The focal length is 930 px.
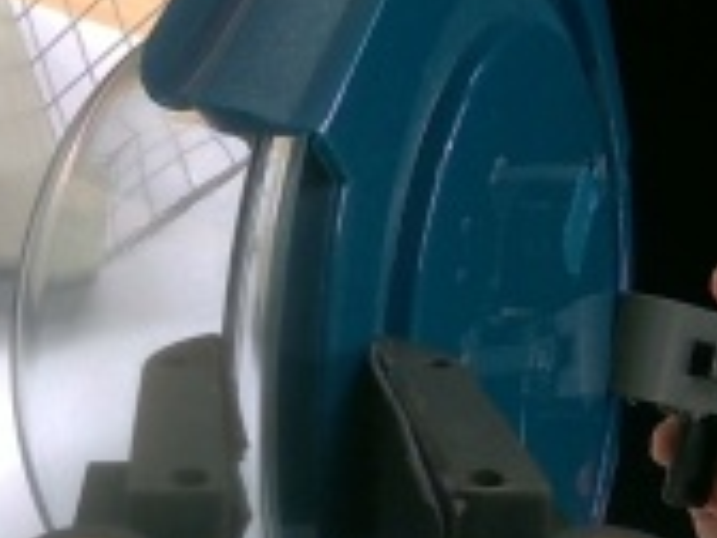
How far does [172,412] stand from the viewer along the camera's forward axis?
0.09 metres

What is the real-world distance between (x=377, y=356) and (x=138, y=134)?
0.222ft

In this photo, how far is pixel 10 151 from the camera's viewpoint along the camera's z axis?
0.40 m

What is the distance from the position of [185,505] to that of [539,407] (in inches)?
5.62

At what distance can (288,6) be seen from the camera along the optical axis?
0.383 ft

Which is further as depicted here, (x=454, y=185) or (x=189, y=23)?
(x=454, y=185)

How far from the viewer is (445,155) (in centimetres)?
16.3

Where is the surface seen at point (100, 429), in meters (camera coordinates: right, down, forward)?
(-0.041, 0.026, 0.143)

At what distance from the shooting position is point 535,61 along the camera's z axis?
19.5 cm

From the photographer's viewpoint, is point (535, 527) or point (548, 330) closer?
point (535, 527)

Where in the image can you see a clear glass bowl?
(57, 301)

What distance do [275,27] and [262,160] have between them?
0.065 feet

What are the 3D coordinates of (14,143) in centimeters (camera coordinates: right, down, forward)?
(-15.3, -5.7, 40.1)

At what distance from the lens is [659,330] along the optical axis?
0.717ft

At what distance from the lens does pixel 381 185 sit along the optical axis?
12.3cm

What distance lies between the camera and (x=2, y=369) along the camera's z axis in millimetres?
354

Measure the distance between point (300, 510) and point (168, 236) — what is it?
0.06 metres

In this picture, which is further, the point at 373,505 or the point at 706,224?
the point at 706,224
